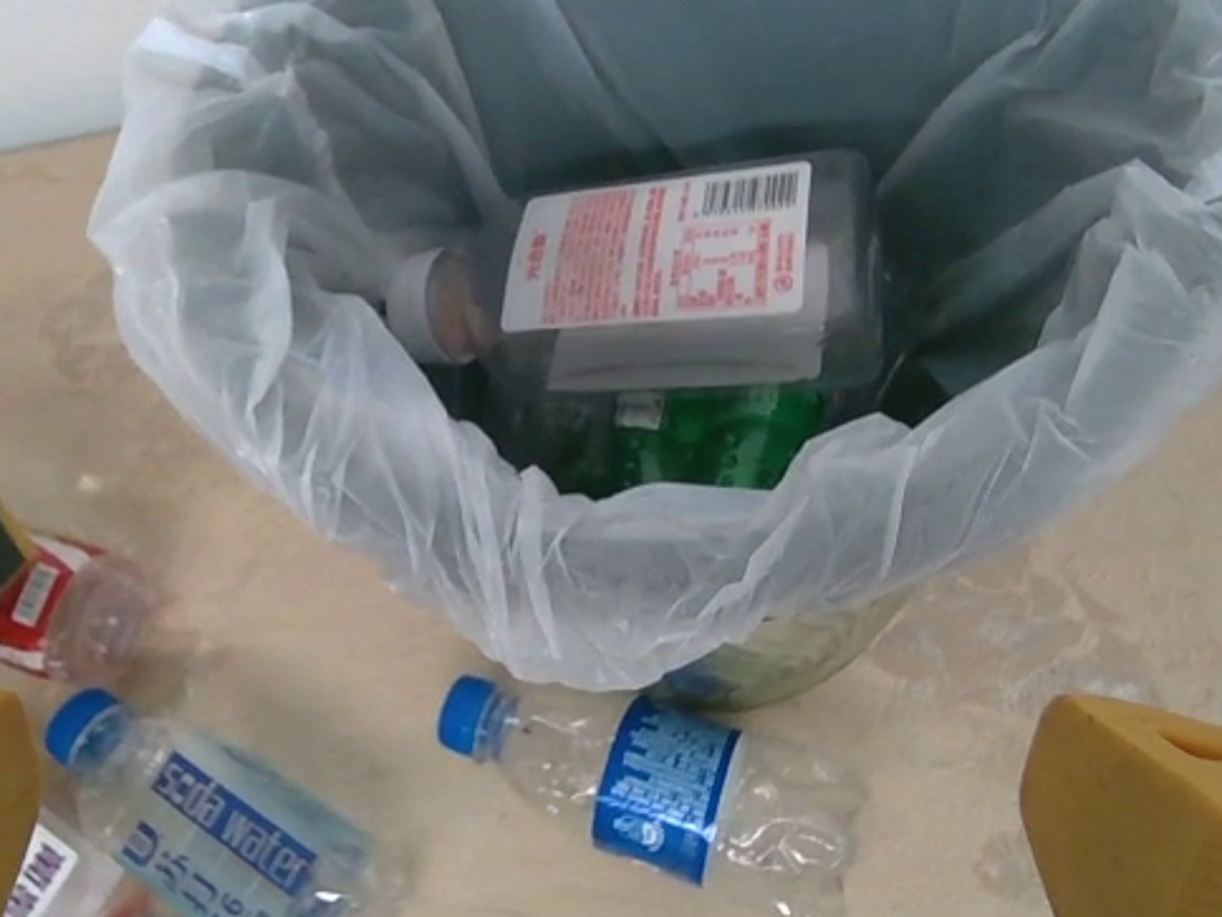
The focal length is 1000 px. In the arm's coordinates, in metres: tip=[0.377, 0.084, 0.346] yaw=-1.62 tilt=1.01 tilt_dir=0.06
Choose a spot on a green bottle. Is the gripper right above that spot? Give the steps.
Green bottle: at (693, 420)
Going straight down, the gripper lands at: (691, 910)
Gap right in the picture ≈ 0.017 m
Gap up in the picture ≈ 0.133 m
Picture right, in the arm's axes = (cos(yaw), sin(yaw)) = (cos(-1.62), sin(-1.62)) = (-0.049, -0.999)
Picture up, in the arm's axes = (-sin(yaw), cos(yaw)) = (0.999, -0.049)
Move = gap right × picture right + gap up × picture up = 0.017 × (-0.049, -0.999) + 0.133 × (0.999, -0.049) = (0.132, -0.024) m
Goal = tip + move = (0.377, 0.084) + (0.132, -0.024) = (0.509, 0.060) m
Length of the move = √(0.132² + (-0.024)²) = 0.134 m
Lined up (within 0.02 m)? 0.134 ≥ 0.02, so no
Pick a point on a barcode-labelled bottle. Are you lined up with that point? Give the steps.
Barcode-labelled bottle: at (660, 263)
Going straight down, the gripper lands at: (691, 910)
Gap right in the picture ≈ 0.012 m (measured in the arm's xy plane; from this camera angle, the point appears left of the landing spot)
Gap up in the picture ≈ 0.161 m
Picture right, in the arm's axes = (cos(yaw), sin(yaw)) = (cos(-1.62), sin(-1.62)) = (-0.049, -0.999)
Picture up, in the arm's axes = (-sin(yaw), cos(yaw)) = (0.999, -0.049)
Move = gap right × picture right + gap up × picture up = 0.012 × (-0.049, -0.999) + 0.161 × (0.999, -0.049) = (0.160, -0.020) m
Goal = tip + move = (0.377, 0.084) + (0.160, -0.020) = (0.537, 0.064) m
Length of the move = √(0.160² + (-0.020)²) = 0.161 m
Lined up (within 0.02 m)? 0.161 ≥ 0.02, so no
